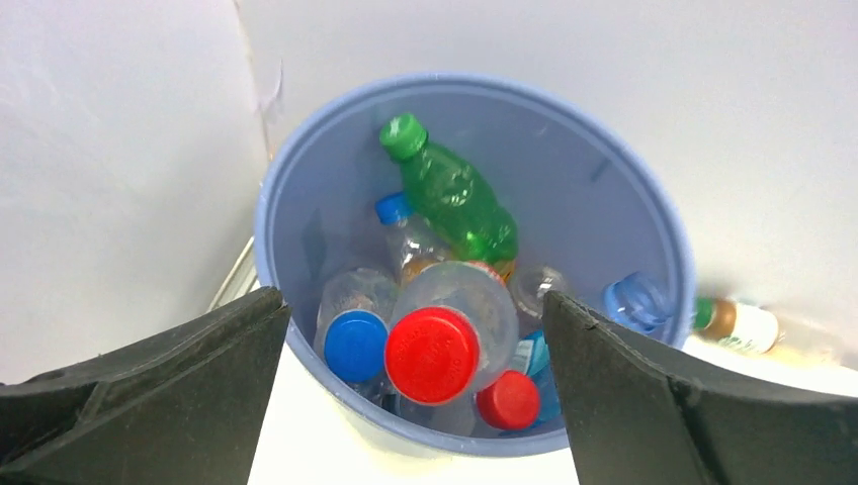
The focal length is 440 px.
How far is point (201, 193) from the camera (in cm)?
41.8
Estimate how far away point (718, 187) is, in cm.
39.4
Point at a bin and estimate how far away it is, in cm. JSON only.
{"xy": [582, 196], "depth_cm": 29.2}
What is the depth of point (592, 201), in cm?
28.7
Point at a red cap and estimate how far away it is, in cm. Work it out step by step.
Position in the image: (433, 344)
Edge pixels: (432, 307), (432, 404)
Size in the image = 404 - 307 = 97 px
Physical size: about 3.4 cm
Distance = focal length * physical size / size in the image = 440 * 3.4 / 97 = 15.4 cm
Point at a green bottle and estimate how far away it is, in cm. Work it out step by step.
Position in the image: (448, 191)
Edge pixels: (386, 124), (512, 264)
Size in the image = sqrt((512 - 386)^2 + (264 - 124)^2) = 188 px
Physical size: about 13.7 cm
Distance = focal length * physical size / size in the image = 440 * 13.7 / 188 = 32.1 cm
